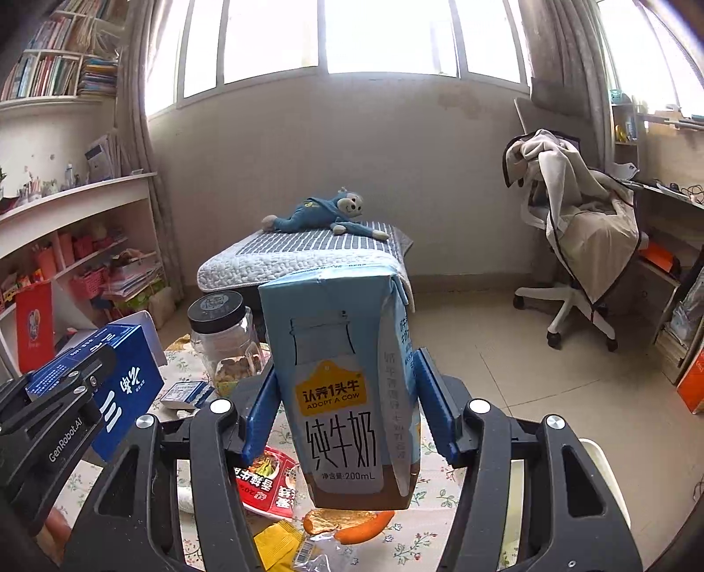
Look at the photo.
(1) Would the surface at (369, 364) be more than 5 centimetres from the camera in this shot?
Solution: yes
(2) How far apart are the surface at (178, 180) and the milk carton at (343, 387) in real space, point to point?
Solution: Roughly 144.1 centimetres.
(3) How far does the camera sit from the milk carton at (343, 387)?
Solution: 9.3 centimetres, roughly.
